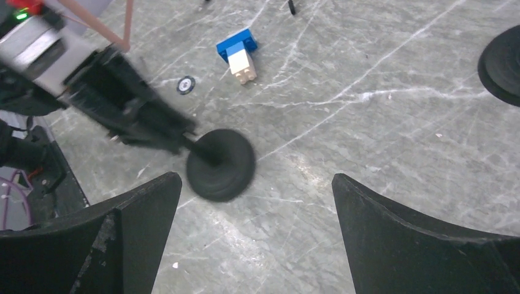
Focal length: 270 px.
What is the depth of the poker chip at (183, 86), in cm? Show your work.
True span ≈ 4.0 cm
Endpoints: (178, 92), (193, 78)
Span in pixels = sqrt((193 - 178)^2 + (92 - 78)^2) = 21 px
Distance = focal length * true span / span in pixels = 270 * 4.0 / 21 = 51.4 cm
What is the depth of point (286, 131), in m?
0.394
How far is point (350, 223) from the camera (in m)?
0.120
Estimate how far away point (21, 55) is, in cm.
20.6
